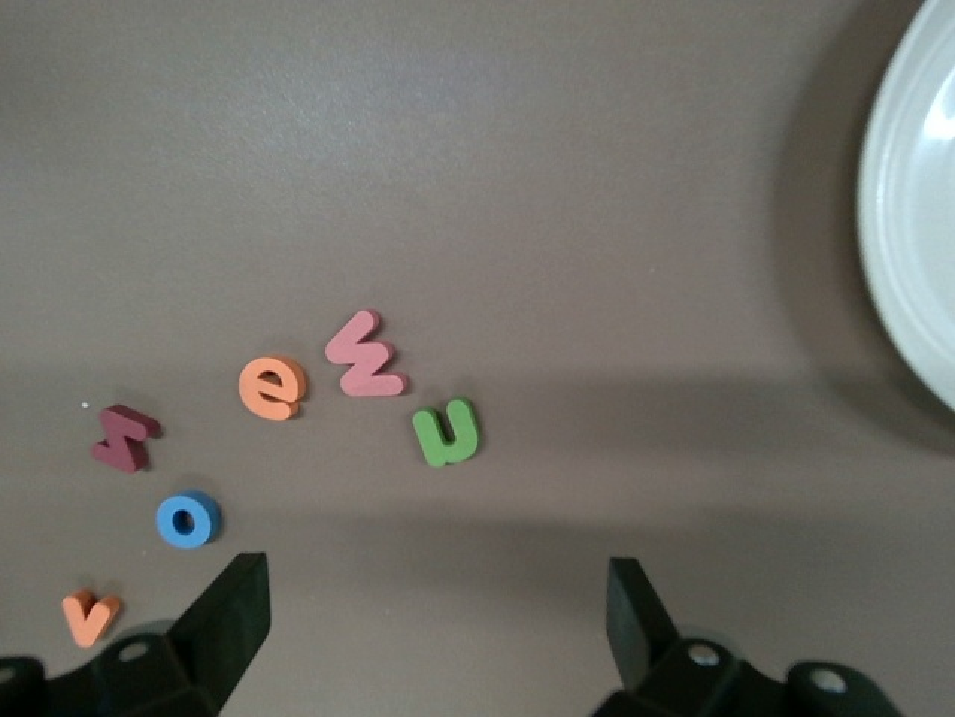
Operator: how far is the plate at x=906, y=175 in front of gripper along the direction its pointing
(Unit: cm)
Robot: about 4.4 cm
Operator: Looking at the gripper, is the plate at x=906, y=175 off to its left or its right?
Robot: right
